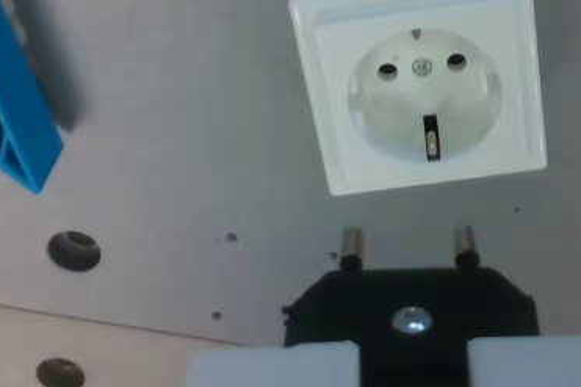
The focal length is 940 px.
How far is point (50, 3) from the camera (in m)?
0.286
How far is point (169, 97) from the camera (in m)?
0.301
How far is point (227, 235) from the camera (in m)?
0.328
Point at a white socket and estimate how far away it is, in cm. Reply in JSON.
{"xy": [412, 10], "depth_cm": 23.4}
